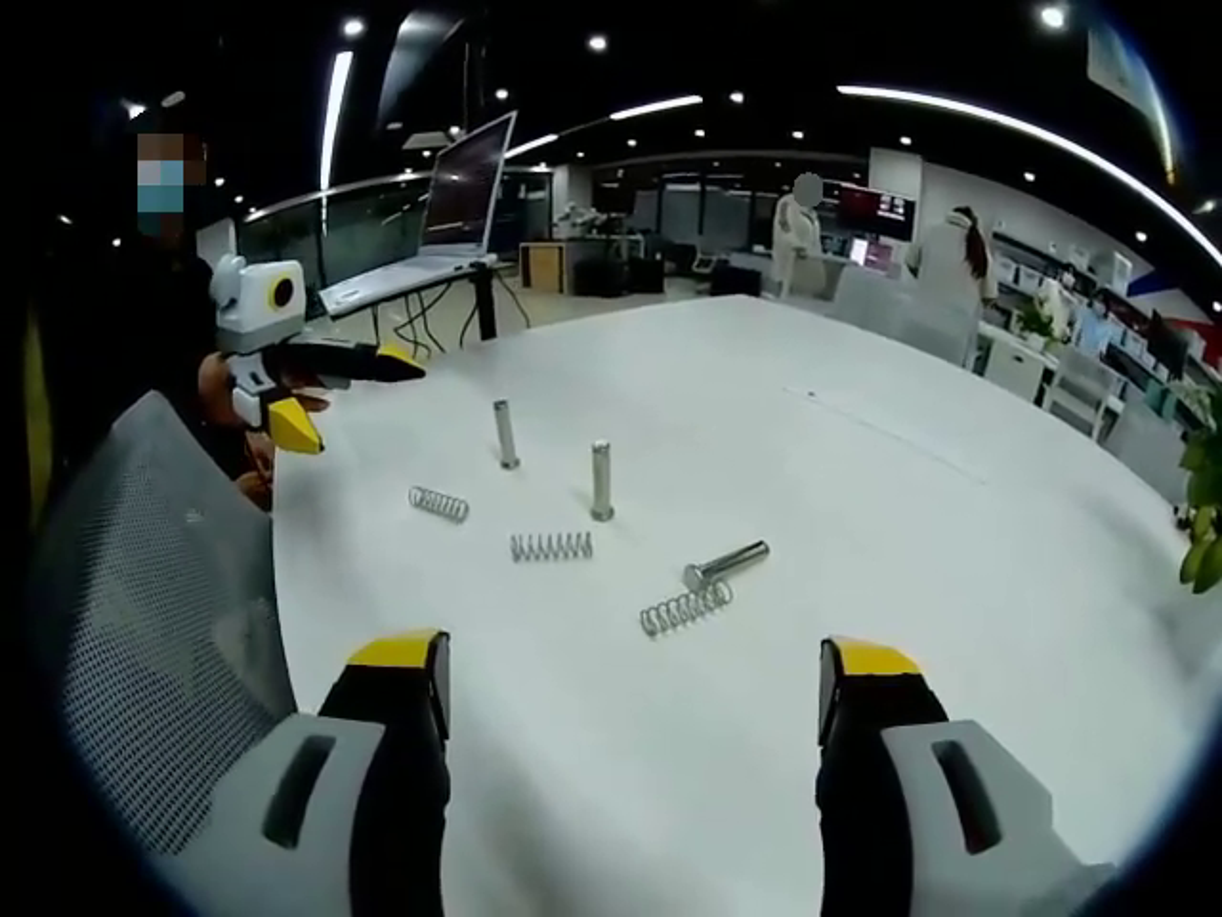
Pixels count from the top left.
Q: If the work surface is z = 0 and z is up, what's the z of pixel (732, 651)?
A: ~0.0 centimeters.
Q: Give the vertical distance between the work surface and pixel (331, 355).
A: ~11.7 centimeters.
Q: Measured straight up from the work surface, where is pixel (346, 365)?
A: ~10.6 centimeters.
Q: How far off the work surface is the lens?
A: ~19.2 centimeters.
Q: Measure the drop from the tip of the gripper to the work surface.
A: ~7.0 centimeters.
